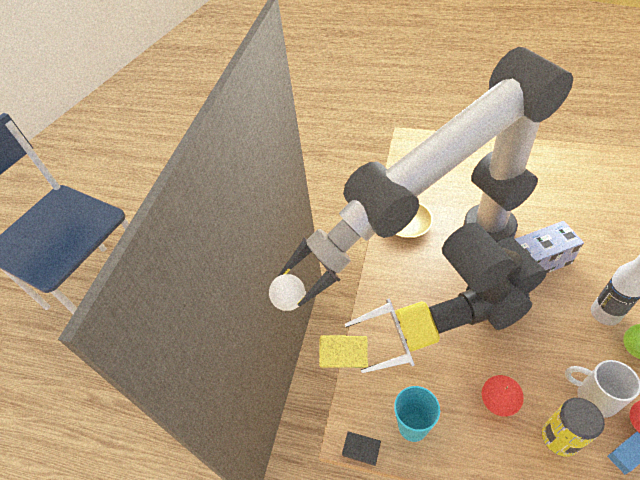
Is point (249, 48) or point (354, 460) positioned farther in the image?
point (249, 48)

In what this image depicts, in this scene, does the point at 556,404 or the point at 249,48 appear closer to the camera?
the point at 556,404

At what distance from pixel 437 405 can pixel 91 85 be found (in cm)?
341.6

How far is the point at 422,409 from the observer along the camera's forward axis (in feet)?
2.91

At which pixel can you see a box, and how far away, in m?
(552, 246), 1.030 m

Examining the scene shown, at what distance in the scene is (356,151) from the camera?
274.9cm

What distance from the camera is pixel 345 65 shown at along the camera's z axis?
3296mm

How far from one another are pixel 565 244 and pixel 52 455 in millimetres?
1954

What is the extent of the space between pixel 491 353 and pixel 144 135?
2.67 metres

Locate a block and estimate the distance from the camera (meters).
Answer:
(627, 454), 0.820 meters

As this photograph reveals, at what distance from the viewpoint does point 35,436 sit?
6.218 ft

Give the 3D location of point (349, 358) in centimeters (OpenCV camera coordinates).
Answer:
(5.4, 21.6, 86.5)

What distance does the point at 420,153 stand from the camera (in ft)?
2.68

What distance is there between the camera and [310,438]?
1796 mm

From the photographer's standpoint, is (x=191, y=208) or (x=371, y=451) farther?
(x=191, y=208)

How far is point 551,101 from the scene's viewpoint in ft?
2.69

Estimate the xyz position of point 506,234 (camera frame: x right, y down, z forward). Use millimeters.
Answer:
(438, -13, 1115)

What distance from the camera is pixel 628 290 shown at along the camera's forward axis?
893mm

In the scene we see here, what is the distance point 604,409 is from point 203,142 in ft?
2.95
